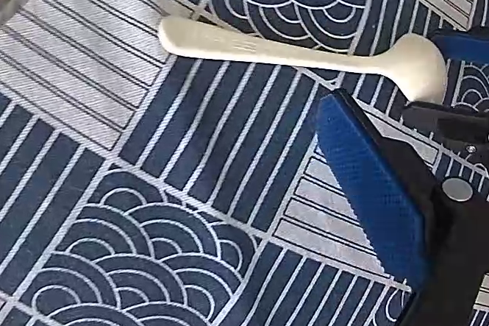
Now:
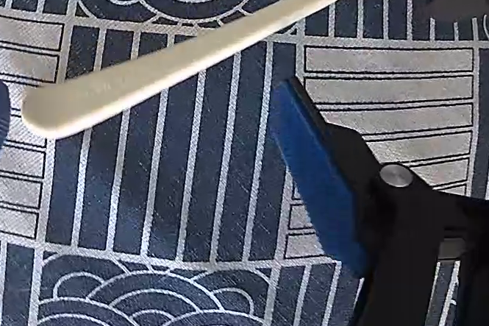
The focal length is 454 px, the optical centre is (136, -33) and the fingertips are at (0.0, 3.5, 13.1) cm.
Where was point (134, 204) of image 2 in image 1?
[196, 149]
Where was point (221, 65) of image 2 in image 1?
[289, 70]
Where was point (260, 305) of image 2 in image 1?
[245, 266]
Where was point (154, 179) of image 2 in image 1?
[216, 135]
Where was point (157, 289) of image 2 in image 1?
[180, 224]
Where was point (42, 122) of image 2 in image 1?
[173, 39]
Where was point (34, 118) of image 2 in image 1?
[169, 34]
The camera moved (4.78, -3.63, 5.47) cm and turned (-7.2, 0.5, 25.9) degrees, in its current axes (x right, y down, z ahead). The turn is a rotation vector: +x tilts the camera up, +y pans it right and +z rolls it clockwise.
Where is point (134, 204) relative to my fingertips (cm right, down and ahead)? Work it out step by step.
Same point in image 1: (196, 149)
Lens distortion: large, but it has little effect on this depth
With the camera's turn undone = (196, 149) rotated by (7.2, -0.5, -25.9) degrees = (248, 46)
Disparity in y = 46 − 204 = -158 px
Pixels from centre = 46 − (-33) = 79 px
Depth = (focal length × move down − pixels from centre × move ahead) ÷ disparity = (454 × (-3.63) − 79 × 5.47) ÷ (-158) = (-1648.02 − 432.13) ÷ (-158) = -2080.15 ÷ (-158) = 13.2 cm
Right of the camera ≈ -0.1 cm
Down from the camera ≈ 7.6 cm
Offset = (right, down, depth) − fingertips = (-0.1, 7.6, 13.2) − (0.0, 3.5, 13.1) = (-0.1, 4.1, 0.1) cm
Between the fingers? no
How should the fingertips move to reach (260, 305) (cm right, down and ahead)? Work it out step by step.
Same point in image 1: (245, 266)
Lens distortion: too large to triangulate
Depth ≈ 11.1 cm
Right of the camera ≈ 4.0 cm
Down from the camera ≈ 10.8 cm
Offset = (right, down, depth) − fingertips = (4.0, 10.8, 11.1) − (0.0, 3.5, 13.1) = (4.0, 7.3, -2.0) cm
Between the fingers? no
